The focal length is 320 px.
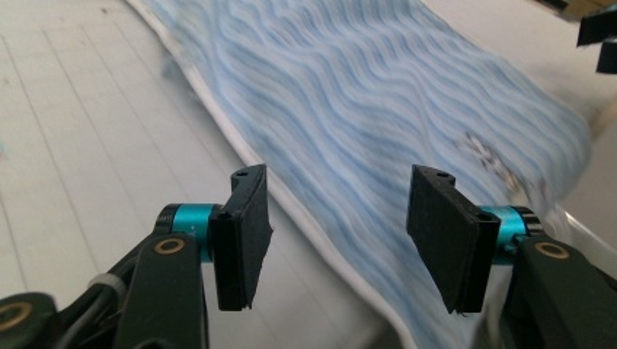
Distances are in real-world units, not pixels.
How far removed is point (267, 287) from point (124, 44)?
17.9 centimetres

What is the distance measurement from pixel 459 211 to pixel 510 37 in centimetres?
35.5

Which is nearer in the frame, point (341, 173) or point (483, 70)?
point (341, 173)

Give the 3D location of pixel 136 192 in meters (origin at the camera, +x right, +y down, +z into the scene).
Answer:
(-0.073, 0.008, 0.134)

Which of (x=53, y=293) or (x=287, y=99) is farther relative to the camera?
(x=287, y=99)

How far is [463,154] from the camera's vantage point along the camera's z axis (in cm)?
18.9

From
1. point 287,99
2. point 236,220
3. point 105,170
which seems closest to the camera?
point 236,220

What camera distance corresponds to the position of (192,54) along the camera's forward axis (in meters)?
0.20

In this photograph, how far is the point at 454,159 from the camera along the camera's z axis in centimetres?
18.5

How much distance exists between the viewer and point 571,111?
241mm

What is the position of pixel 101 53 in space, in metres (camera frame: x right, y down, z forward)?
(-0.124, -0.073, 0.188)

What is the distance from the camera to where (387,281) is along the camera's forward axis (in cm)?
12.1

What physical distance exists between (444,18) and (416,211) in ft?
1.04

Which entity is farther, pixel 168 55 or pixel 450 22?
pixel 450 22

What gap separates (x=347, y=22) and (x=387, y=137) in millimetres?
141

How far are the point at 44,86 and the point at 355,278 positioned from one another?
0.597 ft

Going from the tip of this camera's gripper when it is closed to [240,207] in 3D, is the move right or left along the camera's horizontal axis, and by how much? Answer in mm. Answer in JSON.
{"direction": "left", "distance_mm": 27}

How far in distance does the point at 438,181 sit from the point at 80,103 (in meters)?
0.17

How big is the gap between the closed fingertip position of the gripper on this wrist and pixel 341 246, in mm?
34

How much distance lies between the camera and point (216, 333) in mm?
106

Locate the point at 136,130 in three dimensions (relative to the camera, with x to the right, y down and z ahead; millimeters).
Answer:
(-85, -21, 156)

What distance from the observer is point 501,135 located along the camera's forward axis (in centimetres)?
20.8

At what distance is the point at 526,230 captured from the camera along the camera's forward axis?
0.07 m

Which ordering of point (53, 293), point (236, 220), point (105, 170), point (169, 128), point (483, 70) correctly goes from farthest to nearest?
point (483, 70) > point (169, 128) > point (105, 170) > point (53, 293) > point (236, 220)

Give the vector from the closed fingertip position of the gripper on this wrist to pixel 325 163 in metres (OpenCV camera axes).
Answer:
(-0.001, -0.012, 0.051)

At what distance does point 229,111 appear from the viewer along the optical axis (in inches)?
6.91

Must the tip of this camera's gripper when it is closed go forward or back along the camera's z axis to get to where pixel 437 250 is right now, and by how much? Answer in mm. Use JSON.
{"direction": "back", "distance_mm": 28}
